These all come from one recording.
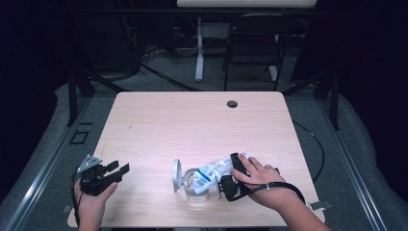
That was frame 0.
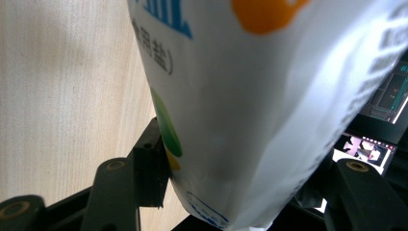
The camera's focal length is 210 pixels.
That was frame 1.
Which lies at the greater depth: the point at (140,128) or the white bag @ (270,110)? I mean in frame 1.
the point at (140,128)
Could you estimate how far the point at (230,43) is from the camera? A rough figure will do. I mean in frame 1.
38mm
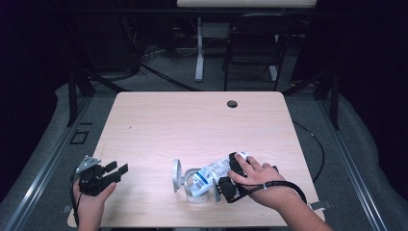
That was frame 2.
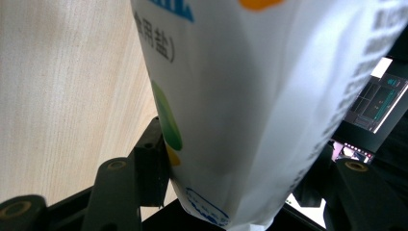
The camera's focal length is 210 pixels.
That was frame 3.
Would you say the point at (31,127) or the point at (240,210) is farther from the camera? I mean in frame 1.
the point at (31,127)
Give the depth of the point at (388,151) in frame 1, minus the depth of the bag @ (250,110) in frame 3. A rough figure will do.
758mm
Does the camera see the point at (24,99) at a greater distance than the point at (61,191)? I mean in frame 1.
no
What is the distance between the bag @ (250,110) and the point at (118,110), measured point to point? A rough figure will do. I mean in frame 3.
190mm
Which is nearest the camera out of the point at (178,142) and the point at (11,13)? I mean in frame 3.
the point at (178,142)
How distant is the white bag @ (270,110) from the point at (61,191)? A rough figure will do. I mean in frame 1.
197mm
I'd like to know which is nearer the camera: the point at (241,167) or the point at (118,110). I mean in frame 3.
the point at (241,167)
